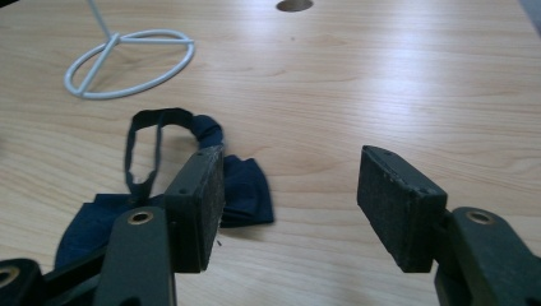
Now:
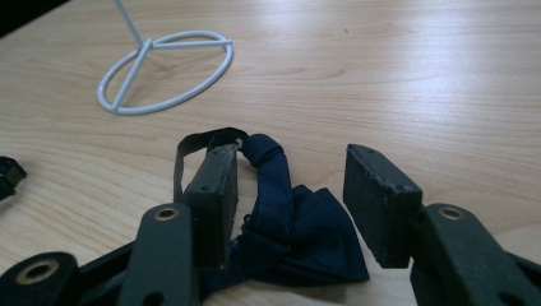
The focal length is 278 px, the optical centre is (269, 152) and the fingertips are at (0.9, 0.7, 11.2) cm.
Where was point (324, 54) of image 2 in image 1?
[271, 57]
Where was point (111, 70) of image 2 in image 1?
[79, 60]
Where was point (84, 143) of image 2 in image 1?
[49, 122]
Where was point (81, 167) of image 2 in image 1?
[45, 142]
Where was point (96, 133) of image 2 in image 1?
[61, 113]
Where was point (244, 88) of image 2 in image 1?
[200, 81]
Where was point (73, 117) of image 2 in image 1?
[39, 99]
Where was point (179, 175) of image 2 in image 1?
[130, 146]
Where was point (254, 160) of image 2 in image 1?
[198, 134]
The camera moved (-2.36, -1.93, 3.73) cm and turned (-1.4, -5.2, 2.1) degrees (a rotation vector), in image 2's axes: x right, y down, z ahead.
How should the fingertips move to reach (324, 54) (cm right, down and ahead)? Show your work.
Same point in image 1: (271, 57)
Lens distortion: small
Without the rotation = (271, 57) rotated by (1.4, 5.2, -2.1) degrees = (293, 48)
Shift in x = 293 - 324 = -31 px
Pixels from centre = 293 - 269 = 24 px
Depth = (focal length * move right - pixels from centre * move ahead) / shift = (278 * (-2.36) - 24 * 3.73) / (-31) = (-656.08 - 89.52) / (-31) = -745.6 / (-31) = 24.1 cm
Right of the camera = (x - centre x) * depth / focal length = (324 - 269) * 24.1 / 278 = 4.8 cm
Down from the camera = (y - centre y) * depth / focal length = (54 - 152) * 24.1 / 278 = -8.5 cm
Offset = (right, down, depth) - fingertips = (4.8, -8.5, 24.1) - (0.9, 0.7, 11.2) = (3.9, -9.2, 12.9) cm
Between the fingers? no
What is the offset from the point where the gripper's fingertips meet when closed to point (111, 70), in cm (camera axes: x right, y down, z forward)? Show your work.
Same point in image 1: (79, 60)
Lens distortion: small
Without the rotation = (79, 60) rotated by (1.4, 5.2, -2.1) degrees = (110, 64)
Shift in y = 64 - 70 = -6 px, too small to triangulate
Depth by eye ~ 29.1 cm
Right of the camera ~ -16.7 cm
Down from the camera ~ -8.7 cm
Offset = (right, down, depth) - fingertips = (-16.7, -8.7, 29.1) - (0.9, 0.7, 11.2) = (-17.6, -9.4, 17.9) cm
Between the fingers? no
